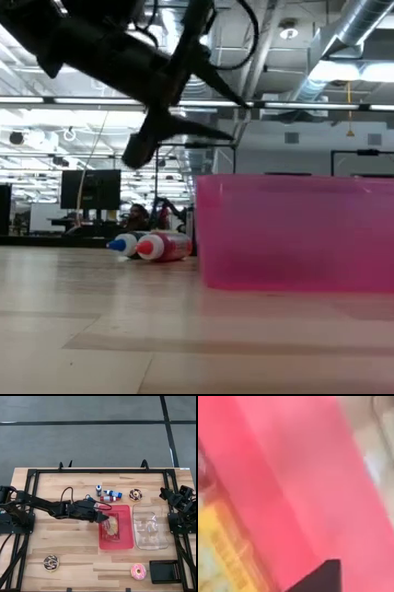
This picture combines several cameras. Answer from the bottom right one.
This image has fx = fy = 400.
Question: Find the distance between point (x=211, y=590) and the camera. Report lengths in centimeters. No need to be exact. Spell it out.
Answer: twenty-two centimetres

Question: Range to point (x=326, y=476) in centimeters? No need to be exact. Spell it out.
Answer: twenty-seven centimetres

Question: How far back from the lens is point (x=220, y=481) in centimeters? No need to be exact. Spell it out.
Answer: twenty-five centimetres

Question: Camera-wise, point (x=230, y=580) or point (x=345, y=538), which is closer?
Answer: point (x=230, y=580)

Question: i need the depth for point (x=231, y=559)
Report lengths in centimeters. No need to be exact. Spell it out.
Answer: twenty-three centimetres

